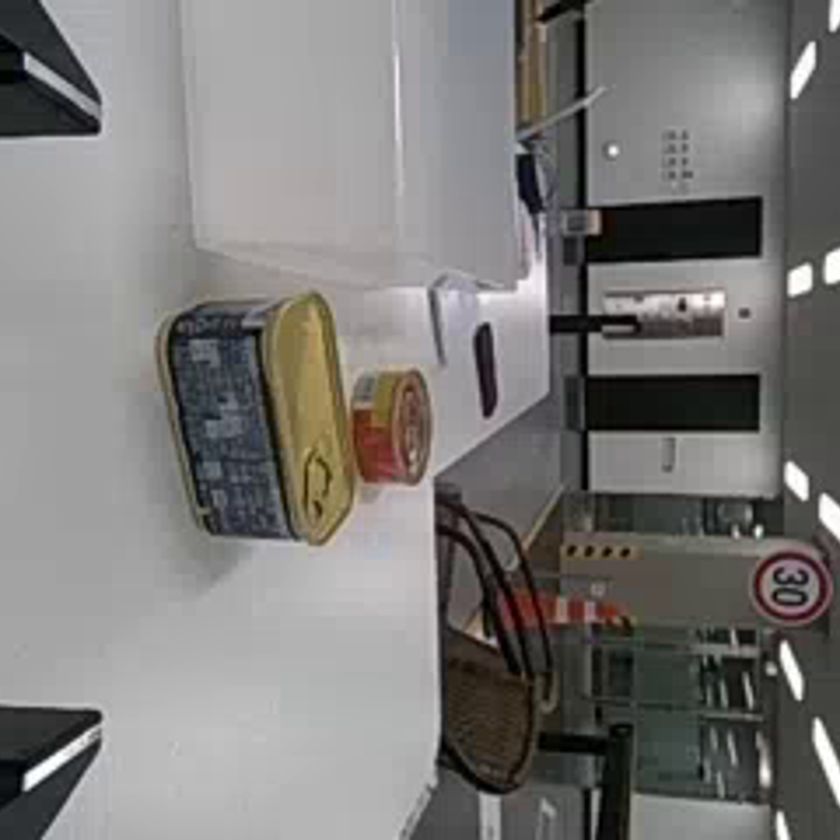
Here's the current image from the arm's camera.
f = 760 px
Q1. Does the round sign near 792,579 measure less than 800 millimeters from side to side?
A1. Yes.

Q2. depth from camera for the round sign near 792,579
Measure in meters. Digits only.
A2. 4.578

